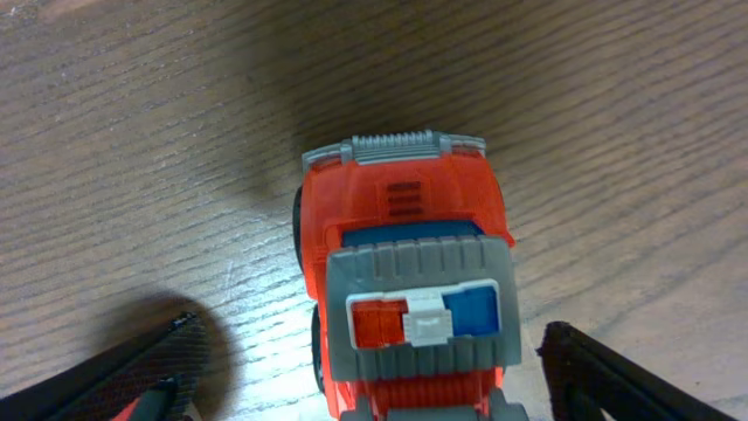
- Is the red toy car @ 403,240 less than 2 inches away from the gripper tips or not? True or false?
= true
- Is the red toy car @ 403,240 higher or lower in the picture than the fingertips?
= higher
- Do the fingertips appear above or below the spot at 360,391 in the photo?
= above
